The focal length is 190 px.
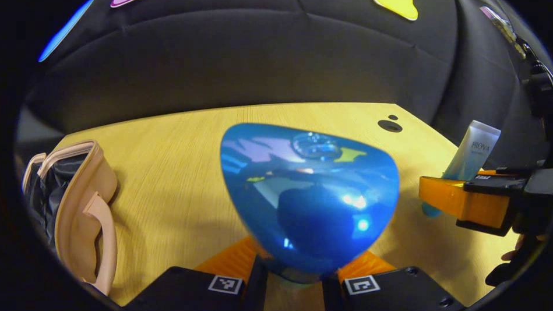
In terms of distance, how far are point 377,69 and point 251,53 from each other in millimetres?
295

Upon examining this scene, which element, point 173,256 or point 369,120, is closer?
point 173,256

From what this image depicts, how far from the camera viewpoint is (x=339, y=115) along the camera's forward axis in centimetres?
38.1

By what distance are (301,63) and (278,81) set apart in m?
0.064

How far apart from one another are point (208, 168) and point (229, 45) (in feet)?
0.810

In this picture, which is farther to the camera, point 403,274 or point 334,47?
point 334,47

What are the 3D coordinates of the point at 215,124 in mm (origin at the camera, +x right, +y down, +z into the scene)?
(-120, -66, 352)

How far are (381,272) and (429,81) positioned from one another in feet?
2.035

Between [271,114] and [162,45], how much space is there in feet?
0.935

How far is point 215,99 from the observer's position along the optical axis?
0.378 meters

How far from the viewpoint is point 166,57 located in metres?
0.267

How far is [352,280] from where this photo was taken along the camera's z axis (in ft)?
0.207

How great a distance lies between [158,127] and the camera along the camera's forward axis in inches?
13.75

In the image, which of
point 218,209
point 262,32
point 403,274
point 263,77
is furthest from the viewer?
point 263,77

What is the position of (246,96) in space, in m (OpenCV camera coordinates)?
(-0.067, -0.142, 0.387)

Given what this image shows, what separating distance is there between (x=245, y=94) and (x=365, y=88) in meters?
0.290

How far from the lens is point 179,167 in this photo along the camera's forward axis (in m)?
0.266

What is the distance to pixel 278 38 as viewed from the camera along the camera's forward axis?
28.4cm

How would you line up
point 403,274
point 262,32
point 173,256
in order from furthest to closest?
point 262,32, point 173,256, point 403,274

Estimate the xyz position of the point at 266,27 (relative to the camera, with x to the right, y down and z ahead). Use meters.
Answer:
(-0.027, -0.258, 0.262)

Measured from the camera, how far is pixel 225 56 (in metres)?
0.299

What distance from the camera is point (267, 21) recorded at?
0.253 metres

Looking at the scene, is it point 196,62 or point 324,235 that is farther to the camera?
point 196,62
